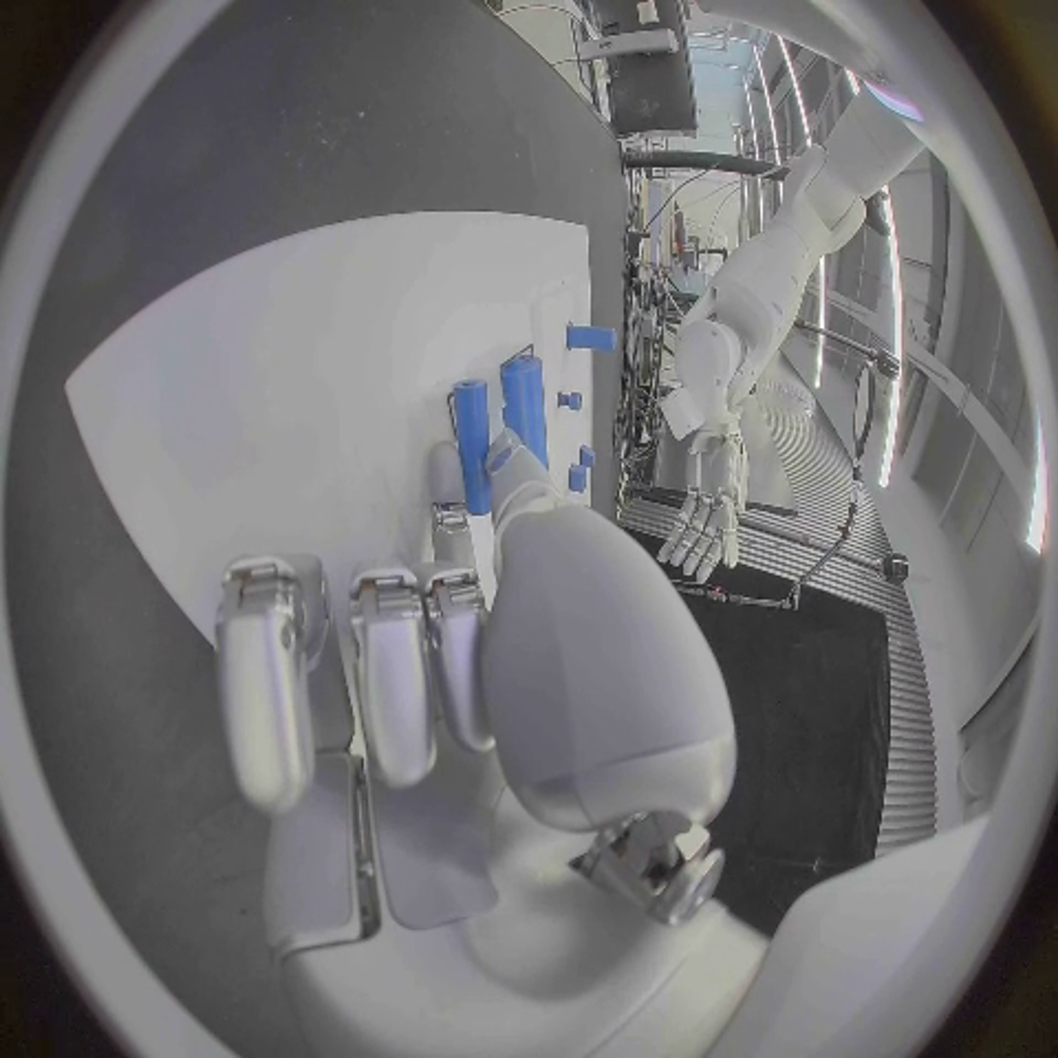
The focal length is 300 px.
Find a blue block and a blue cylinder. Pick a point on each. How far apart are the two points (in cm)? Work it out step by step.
Blue block: at (605, 340), depth ≈ 22.3 cm
Blue cylinder: at (523, 375), depth ≈ 15.5 cm
Difference across the image ≈ 9.0 cm
Depth difference = 22.3 − 15.5 = 6.8 cm
Total distance = √(difference across the image² + depth difference²) = √(9.0² + 6.8²) = 11.3 cm
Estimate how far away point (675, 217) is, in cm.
62.1
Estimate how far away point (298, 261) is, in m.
0.065
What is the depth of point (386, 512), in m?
0.120
